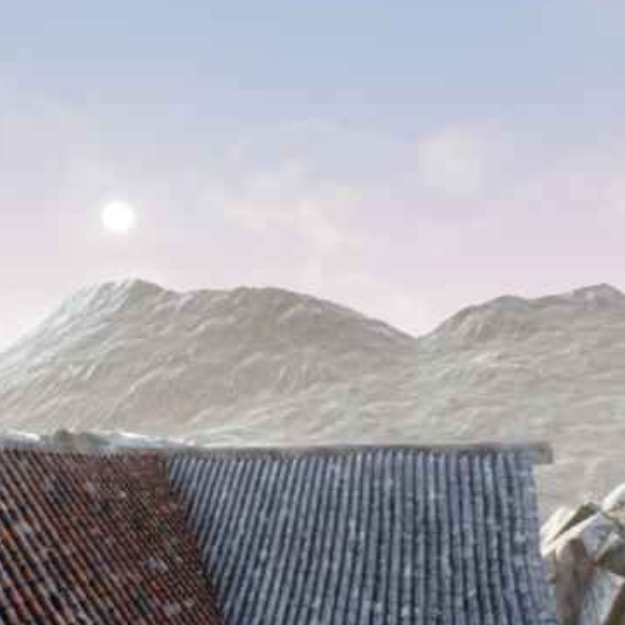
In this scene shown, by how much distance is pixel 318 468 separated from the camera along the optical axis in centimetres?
1059

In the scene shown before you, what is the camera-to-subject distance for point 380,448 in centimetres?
1057

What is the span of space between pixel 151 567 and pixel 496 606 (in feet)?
16.6

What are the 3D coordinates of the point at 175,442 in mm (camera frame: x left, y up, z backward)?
(7280, -6965, -27879)

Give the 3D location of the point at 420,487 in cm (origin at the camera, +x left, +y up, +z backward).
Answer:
(-182, -311, -974)

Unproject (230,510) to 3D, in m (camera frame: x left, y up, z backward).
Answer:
(1.60, -3.81, -10.17)

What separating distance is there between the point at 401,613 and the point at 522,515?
8.13 ft

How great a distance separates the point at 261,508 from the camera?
10.1 m

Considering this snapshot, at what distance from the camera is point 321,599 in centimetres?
841

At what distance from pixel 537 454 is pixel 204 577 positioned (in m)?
6.08

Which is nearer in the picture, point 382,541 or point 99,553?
point 99,553

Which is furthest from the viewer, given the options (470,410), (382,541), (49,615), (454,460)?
(470,410)

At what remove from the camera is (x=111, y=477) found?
30.8 feet

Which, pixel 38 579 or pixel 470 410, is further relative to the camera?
pixel 470 410

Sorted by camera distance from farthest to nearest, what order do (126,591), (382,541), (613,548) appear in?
1. (613,548)
2. (382,541)
3. (126,591)

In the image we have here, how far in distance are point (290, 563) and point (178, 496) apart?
2923mm

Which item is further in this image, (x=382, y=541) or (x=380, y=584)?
(x=382, y=541)

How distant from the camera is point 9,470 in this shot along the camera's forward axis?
7.35 m

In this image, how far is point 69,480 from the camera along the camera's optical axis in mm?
8310

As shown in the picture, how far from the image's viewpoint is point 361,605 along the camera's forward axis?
8.28m

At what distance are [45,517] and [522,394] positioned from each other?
3283 inches

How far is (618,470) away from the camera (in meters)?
54.9

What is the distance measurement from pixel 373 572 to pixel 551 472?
5333 cm
